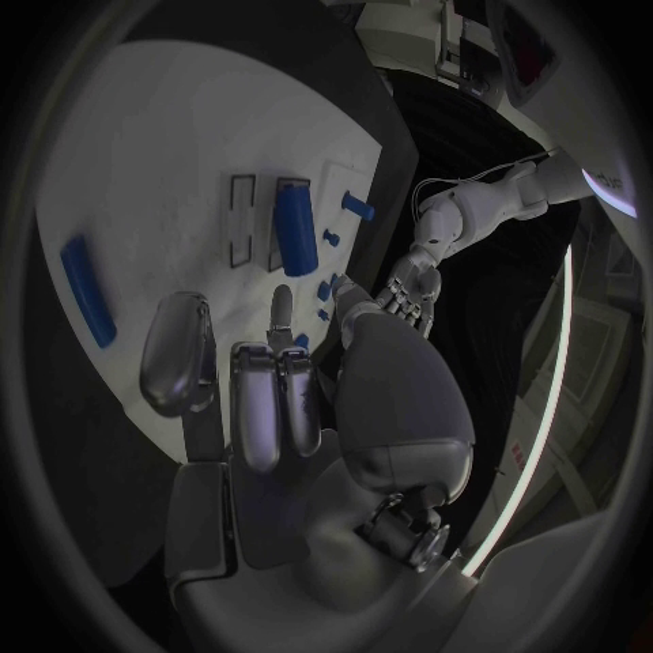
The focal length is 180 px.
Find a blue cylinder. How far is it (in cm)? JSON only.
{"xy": [293, 214], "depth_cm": 12.8}
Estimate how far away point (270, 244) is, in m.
0.145
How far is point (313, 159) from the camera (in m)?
0.154
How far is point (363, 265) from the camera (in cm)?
48.3
